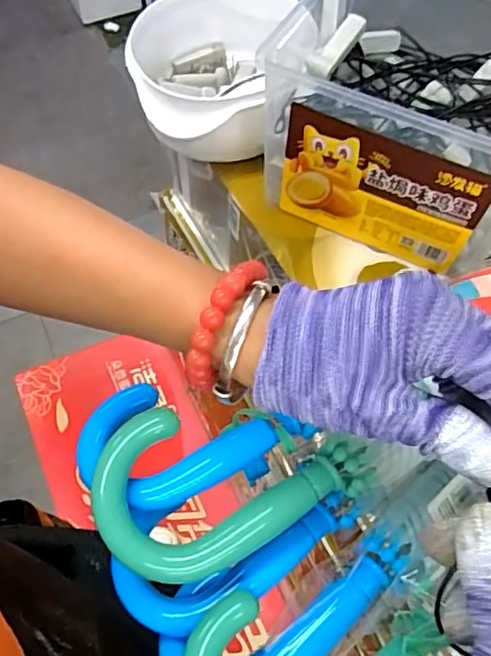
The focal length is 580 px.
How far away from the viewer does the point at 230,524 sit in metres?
0.29

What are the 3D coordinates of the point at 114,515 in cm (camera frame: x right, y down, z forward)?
(-6.7, 9.5, 28.4)

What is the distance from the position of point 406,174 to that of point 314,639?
0.27m

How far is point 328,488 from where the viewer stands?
297mm

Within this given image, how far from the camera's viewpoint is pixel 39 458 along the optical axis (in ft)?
4.50

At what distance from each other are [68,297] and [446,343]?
166 millimetres

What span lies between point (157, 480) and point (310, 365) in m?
0.12

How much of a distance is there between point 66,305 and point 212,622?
0.17 meters

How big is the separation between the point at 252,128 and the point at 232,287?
0.25 metres

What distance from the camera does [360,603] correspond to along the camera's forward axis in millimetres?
286

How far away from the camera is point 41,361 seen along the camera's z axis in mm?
1481

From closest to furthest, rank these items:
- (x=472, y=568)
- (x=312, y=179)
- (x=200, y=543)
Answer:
(x=472, y=568)
(x=200, y=543)
(x=312, y=179)

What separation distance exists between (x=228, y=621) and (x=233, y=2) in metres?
0.48

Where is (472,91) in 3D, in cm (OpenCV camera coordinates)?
(15.3, -15.9, 40.8)

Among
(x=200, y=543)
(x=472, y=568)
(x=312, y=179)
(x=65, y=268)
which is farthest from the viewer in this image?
(x=312, y=179)

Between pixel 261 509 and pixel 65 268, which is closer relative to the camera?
pixel 65 268

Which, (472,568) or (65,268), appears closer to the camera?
(472,568)

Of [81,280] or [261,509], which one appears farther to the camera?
[261,509]

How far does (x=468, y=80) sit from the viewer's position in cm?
40.9

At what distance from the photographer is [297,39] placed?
1.394 feet

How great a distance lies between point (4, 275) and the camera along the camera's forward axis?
0.901ft

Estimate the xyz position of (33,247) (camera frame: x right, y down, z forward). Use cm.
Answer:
(-9.6, -3.5, 25.7)

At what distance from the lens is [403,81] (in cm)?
41.2
